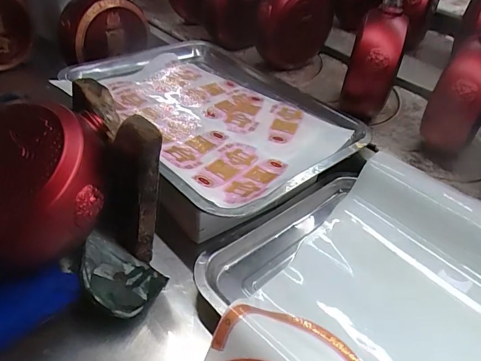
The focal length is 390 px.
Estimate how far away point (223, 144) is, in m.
0.475
